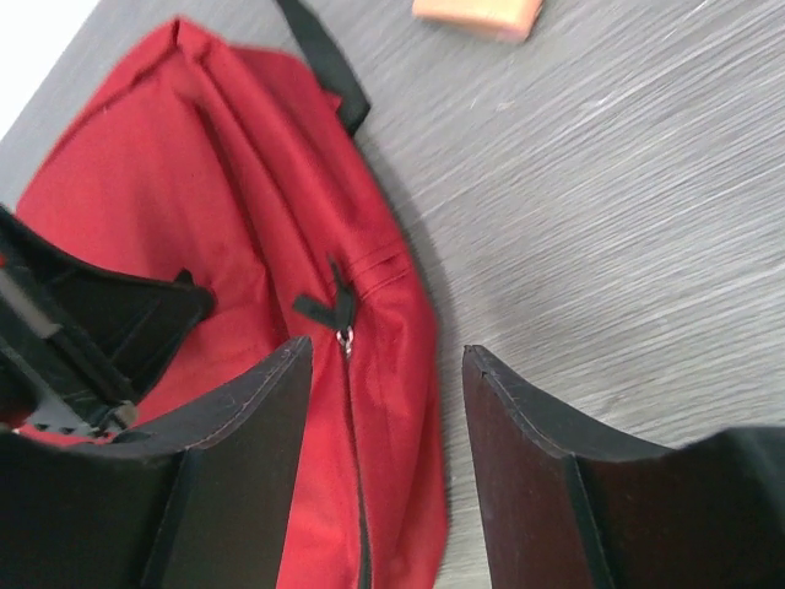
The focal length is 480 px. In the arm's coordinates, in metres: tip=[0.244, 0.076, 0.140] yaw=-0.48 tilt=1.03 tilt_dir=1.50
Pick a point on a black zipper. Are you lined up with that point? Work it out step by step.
Black zipper: pixel (339, 318)
Where the gripper would land, going straight down: (523, 335)
Offset right in the picture ≈ -0.078 m
Offset up in the picture ≈ 0.008 m
Picture right, in the arm's axes = (cos(yaw), sin(yaw)) = (cos(-0.48), sin(-0.48)) = (0.887, -0.462)
Picture up, in the arm's axes = (-sin(yaw), cos(yaw)) = (0.462, 0.887)
Move = offset right × picture right + offset up × picture up = -0.078 × (0.887, -0.462) + 0.008 × (0.462, 0.887) = (-0.065, 0.043) m
Target = tip + move = (0.244, 0.076) + (-0.065, 0.043) = (0.179, 0.119) m
Length of the move = √((-0.065)² + 0.043²) = 0.078 m
Lined up (within 0.02 m)? 0.078 ≥ 0.02, so no
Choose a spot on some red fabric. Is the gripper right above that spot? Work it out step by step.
Red fabric: pixel (211, 162)
Where the gripper would land, going straight down: (523, 335)
Offset right in the picture ≈ -0.153 m
Offset up in the picture ≈ 0.096 m
Picture right, in the arm's axes = (cos(yaw), sin(yaw)) = (cos(-0.48), sin(-0.48)) = (0.887, -0.462)
Picture up, in the arm's axes = (-sin(yaw), cos(yaw)) = (0.462, 0.887)
Move = offset right × picture right + offset up × picture up = -0.153 × (0.887, -0.462) + 0.096 × (0.462, 0.887) = (-0.091, 0.156) m
Target = tip + move = (0.244, 0.076) + (-0.091, 0.156) = (0.153, 0.232) m
Length of the move = √((-0.091)² + 0.156²) = 0.181 m
Lined up (within 0.02 m)? 0.181 ≥ 0.02, so no
